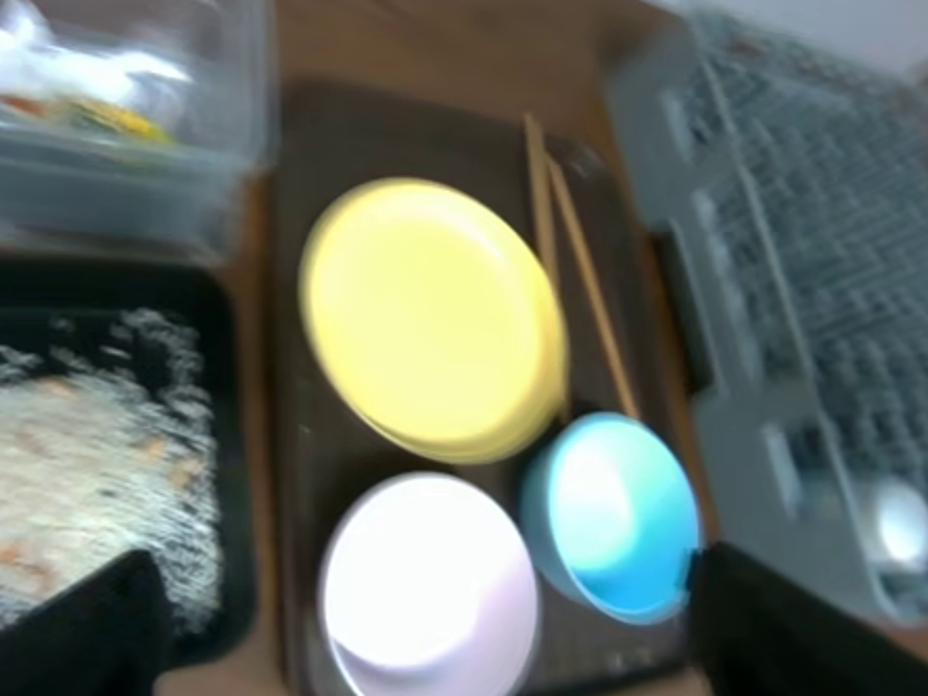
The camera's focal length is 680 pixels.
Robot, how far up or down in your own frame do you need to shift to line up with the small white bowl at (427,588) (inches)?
8.4 down
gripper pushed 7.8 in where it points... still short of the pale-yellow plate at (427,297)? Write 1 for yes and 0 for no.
1
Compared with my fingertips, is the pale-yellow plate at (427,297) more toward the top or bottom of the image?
top
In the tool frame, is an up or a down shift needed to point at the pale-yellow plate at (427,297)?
down
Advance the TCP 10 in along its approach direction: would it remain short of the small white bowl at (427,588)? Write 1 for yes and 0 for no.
0
